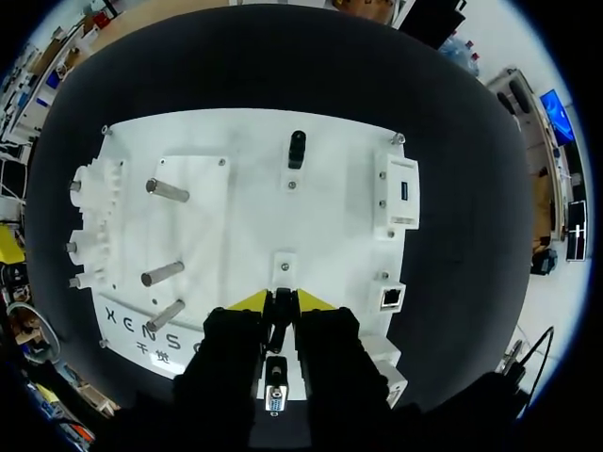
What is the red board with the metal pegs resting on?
The board is white, not red, and it rests on a round black surface.
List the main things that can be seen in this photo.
A black and yellow gripper, a white board, three metal pegs, white gears, socket blocks, black connectors, a round black surface and a screen in the background.
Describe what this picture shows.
A wide-angle view from above shows a black gripper with yellow-tipped fingers over a white board fitted with metal pegs, sockets and connectors, in a cluttered workspace.
Distance, the Ethernet socket near <393, 298> to the USB socket block near <400, 193> (inches)? No need to be exact.
3 inches
Assess if the USB socket block near <400, 193> is at a larger distance from the camera than the spot at pixel <226, 107>. Yes or no?
no
